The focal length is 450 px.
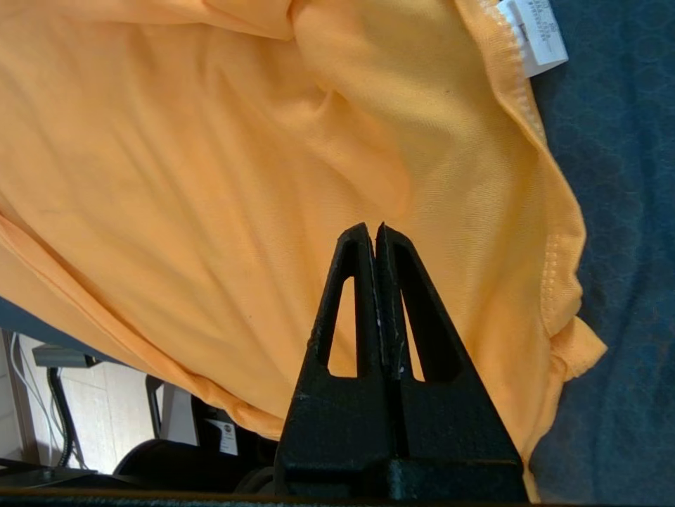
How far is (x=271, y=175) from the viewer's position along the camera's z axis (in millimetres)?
203

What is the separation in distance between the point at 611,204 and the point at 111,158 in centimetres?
23.1

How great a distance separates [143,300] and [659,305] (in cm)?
25.1

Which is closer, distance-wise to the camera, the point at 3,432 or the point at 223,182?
the point at 223,182

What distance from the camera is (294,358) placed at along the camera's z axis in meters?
0.225

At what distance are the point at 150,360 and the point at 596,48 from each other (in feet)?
0.894

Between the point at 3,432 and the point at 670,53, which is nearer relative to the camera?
the point at 670,53

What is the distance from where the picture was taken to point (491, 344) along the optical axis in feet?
0.604

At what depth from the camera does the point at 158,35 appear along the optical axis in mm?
208

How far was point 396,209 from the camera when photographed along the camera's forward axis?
0.608ft

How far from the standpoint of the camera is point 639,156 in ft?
0.487

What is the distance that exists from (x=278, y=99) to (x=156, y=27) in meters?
0.073

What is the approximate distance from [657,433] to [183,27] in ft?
0.841

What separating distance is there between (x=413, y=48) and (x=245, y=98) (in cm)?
8.0

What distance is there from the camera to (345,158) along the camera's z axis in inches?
7.21

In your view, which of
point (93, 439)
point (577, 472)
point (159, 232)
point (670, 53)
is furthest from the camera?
point (93, 439)

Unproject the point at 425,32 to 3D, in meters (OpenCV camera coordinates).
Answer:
(0.029, -0.073, 0.150)

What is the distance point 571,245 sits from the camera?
145 millimetres

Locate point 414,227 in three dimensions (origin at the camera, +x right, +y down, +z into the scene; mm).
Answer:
(30, -10, 179)

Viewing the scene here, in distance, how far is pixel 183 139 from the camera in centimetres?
21.5

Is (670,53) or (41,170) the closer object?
(670,53)

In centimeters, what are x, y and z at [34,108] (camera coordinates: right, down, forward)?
(-17.1, -8.1, 25.3)

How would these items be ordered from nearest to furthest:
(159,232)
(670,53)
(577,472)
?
(670,53)
(577,472)
(159,232)
